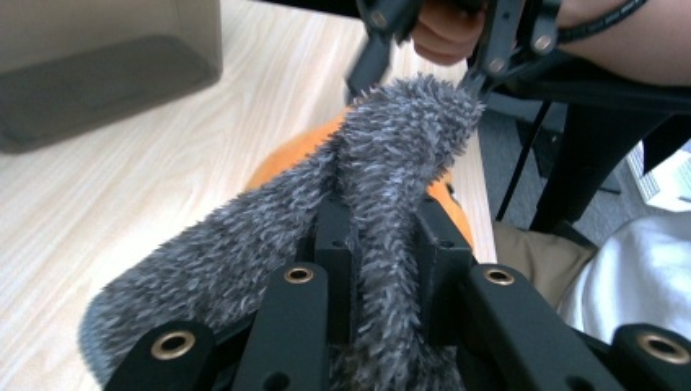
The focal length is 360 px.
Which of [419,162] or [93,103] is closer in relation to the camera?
[419,162]

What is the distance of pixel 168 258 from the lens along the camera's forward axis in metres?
0.092

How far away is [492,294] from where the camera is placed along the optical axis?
6.7 cm

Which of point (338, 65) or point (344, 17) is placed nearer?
point (338, 65)

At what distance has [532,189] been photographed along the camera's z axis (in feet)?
4.058

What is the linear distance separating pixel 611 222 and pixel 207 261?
1.407 m

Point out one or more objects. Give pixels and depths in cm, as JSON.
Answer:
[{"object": "grey cloth", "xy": [391, 163], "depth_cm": 9.4}]

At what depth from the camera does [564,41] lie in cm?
27.4

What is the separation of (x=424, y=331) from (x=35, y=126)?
0.316 metres

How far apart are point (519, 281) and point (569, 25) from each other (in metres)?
0.279

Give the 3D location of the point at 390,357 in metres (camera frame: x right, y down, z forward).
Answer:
(0.009, 0.034, 0.074)

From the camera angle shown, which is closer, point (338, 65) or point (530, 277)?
point (530, 277)

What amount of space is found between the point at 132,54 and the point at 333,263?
28.0 centimetres

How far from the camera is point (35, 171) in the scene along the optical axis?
257mm

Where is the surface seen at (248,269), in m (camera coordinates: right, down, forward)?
(-0.025, 0.019, 0.092)

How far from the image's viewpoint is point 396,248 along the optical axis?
3.31 inches

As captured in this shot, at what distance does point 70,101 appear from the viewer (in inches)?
10.29

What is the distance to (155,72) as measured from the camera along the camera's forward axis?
0.965ft
